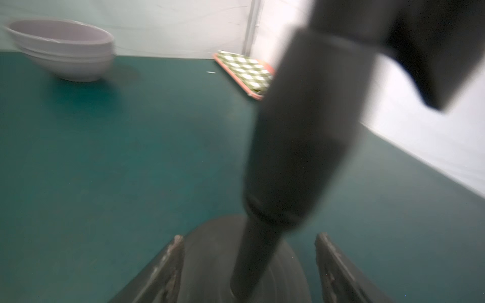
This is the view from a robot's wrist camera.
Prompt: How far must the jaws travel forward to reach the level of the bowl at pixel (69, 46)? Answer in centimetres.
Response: ~21.6cm

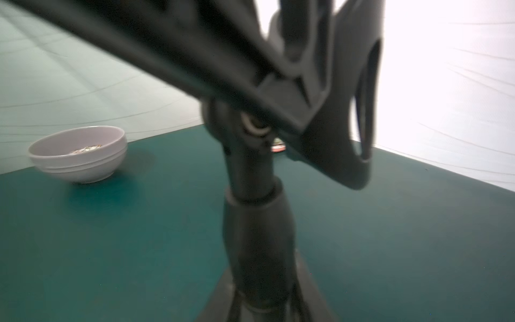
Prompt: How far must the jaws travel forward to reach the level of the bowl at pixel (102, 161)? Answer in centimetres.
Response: ~19.7cm

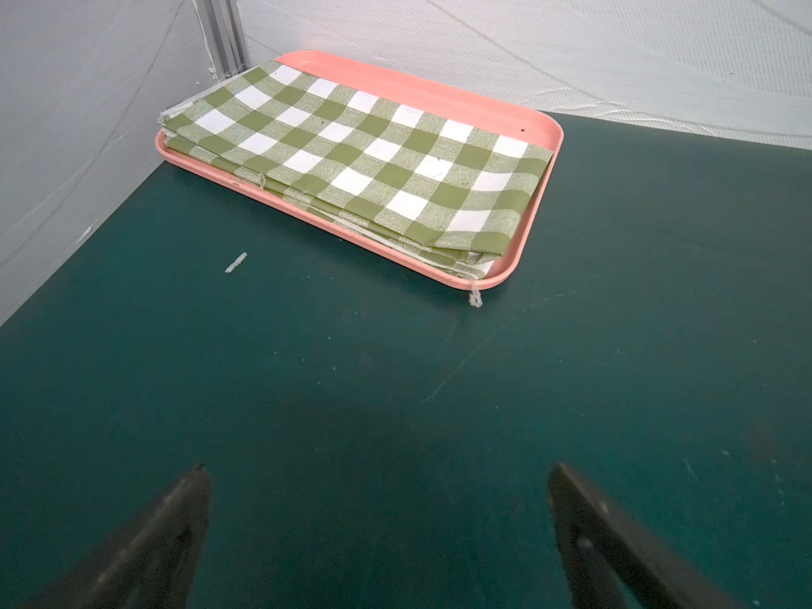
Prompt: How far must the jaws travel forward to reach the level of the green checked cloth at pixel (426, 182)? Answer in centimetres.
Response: ~18.9cm

